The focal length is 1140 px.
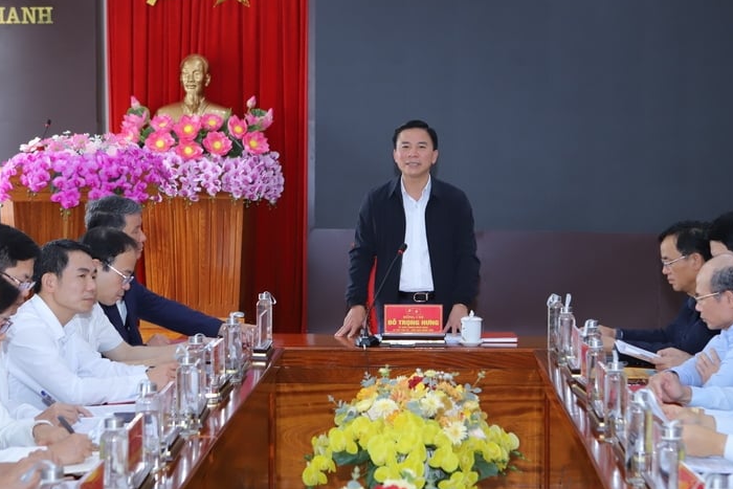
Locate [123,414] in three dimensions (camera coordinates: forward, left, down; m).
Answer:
(2.62, 0.56, 0.39)

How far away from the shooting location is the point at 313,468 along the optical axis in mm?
2852

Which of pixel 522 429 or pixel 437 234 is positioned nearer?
pixel 522 429

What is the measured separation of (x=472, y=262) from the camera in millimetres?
4393

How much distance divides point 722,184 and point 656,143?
17.2 inches

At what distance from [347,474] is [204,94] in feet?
12.3

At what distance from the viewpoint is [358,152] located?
21.2ft

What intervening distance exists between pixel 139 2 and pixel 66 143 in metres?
2.12

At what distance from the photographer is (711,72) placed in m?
6.38

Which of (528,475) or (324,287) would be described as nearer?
(528,475)

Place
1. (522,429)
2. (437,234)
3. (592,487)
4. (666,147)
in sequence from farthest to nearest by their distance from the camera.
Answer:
(666,147), (437,234), (522,429), (592,487)

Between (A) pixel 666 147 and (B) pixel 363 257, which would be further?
(A) pixel 666 147

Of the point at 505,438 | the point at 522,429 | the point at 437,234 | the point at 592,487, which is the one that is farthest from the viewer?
the point at 437,234

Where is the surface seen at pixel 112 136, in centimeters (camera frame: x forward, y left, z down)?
(541, 120, -51)

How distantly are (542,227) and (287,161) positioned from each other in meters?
1.55

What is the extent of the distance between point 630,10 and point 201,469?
4.76 metres

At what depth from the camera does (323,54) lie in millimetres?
6450

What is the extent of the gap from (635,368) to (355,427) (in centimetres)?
102

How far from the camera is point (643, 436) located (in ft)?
7.00

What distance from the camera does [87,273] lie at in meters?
3.07

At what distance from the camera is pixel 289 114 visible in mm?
6711

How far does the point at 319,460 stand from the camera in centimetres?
286

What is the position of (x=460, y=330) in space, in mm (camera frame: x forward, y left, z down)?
(4122, -340, 311)
